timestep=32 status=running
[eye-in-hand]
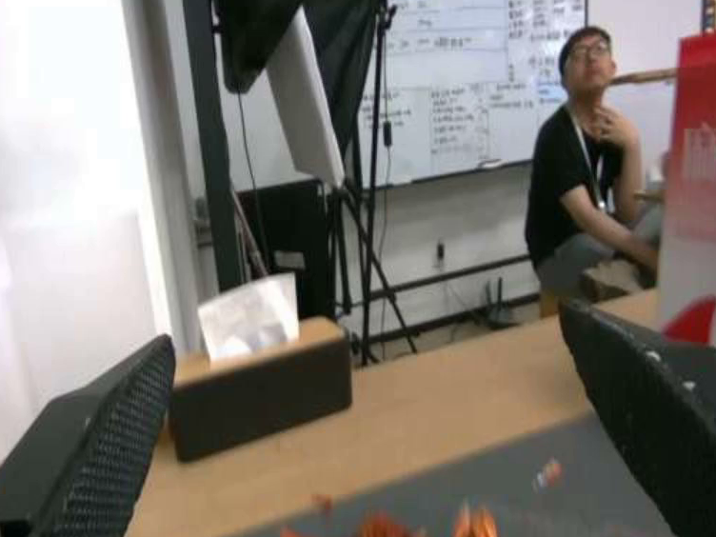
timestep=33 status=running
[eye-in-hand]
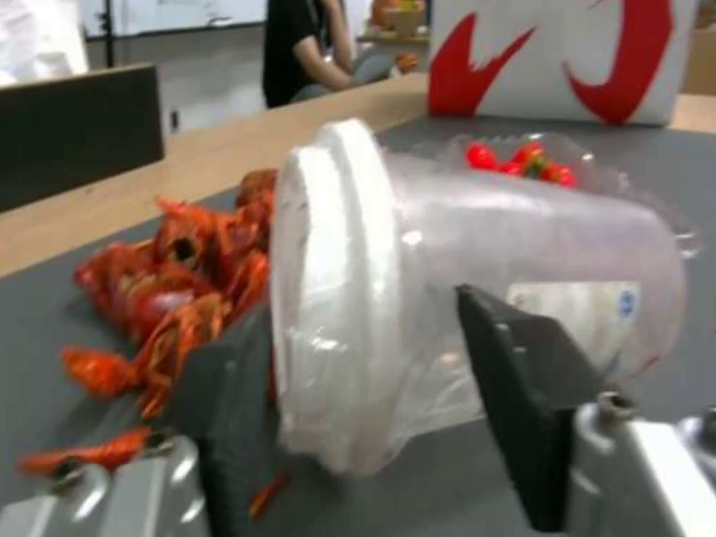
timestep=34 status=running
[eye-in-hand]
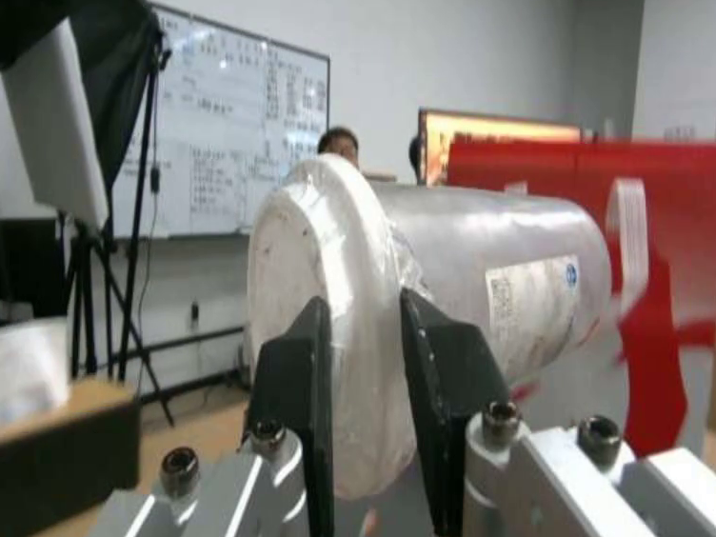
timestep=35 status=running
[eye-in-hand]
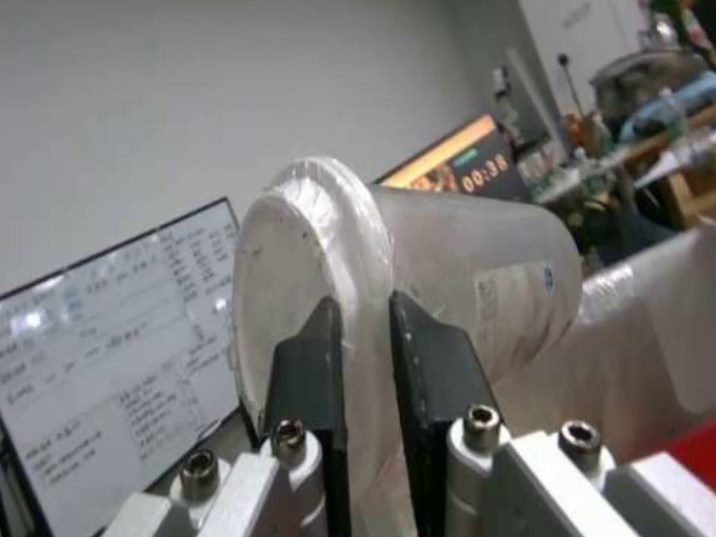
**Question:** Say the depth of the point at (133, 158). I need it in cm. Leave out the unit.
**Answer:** 247

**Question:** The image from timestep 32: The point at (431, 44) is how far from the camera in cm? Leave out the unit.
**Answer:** 259

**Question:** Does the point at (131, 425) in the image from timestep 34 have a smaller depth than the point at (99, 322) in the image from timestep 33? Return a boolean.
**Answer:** False

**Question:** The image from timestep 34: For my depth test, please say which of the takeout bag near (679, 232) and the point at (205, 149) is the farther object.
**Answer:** point at (205, 149)

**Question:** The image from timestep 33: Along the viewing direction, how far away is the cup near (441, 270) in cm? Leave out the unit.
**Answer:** 13

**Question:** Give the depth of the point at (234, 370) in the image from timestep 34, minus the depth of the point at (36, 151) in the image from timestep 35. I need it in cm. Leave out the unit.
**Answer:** 96

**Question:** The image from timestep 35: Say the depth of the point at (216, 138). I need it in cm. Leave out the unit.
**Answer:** 289

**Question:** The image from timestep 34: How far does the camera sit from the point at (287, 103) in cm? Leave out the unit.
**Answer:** 293

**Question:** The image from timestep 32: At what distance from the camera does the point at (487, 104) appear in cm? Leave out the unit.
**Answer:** 273

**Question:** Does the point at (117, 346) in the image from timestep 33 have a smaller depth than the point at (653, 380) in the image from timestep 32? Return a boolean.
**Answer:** False

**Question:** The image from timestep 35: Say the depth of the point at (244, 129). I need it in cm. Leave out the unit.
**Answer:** 305

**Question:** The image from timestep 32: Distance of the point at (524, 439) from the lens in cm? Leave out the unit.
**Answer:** 50

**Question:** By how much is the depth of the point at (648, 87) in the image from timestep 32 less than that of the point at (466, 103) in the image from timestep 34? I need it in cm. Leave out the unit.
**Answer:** 146

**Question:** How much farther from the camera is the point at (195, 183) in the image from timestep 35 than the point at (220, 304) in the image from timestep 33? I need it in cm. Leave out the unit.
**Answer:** 252

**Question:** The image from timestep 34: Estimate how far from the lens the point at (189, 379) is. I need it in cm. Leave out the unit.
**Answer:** 285

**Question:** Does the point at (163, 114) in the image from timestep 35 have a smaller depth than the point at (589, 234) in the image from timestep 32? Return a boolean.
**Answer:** False

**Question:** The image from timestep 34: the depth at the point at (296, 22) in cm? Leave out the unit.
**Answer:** 302

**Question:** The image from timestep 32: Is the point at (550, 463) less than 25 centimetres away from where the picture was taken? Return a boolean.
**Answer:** False

